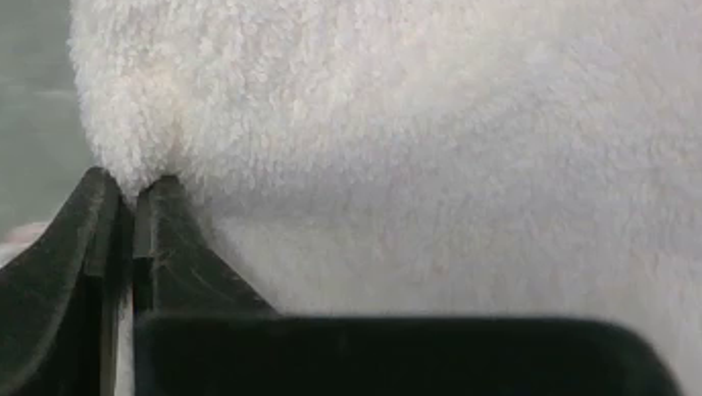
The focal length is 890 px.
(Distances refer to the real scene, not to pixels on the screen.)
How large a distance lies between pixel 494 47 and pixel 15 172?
0.095m

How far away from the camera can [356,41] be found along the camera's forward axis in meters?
0.143

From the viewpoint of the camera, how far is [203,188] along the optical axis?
0.152 metres

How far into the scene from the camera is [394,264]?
0.156 meters

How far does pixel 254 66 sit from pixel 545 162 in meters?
0.048

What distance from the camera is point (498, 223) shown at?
0.492ft

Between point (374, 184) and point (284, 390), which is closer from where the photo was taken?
point (284, 390)

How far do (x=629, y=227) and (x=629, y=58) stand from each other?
26 mm

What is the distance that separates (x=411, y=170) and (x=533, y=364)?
0.112 m

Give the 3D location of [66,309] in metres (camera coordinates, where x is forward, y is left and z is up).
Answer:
(0.084, 0.027, -0.011)

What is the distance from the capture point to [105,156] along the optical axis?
0.149m

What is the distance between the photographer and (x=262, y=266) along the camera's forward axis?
0.524 feet

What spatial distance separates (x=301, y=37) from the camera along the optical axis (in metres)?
0.144

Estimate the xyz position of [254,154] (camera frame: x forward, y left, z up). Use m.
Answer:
(0.149, 0.016, 0.007)

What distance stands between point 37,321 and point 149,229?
3.0 cm

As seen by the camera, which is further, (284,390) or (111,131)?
(111,131)

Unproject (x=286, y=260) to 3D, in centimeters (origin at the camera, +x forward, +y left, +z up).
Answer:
(15.9, 1.2, -1.1)

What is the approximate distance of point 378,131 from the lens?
14.6 centimetres

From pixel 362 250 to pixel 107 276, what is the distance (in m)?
0.066

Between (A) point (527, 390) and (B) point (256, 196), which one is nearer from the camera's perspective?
(A) point (527, 390)

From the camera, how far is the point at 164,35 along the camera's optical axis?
0.144m
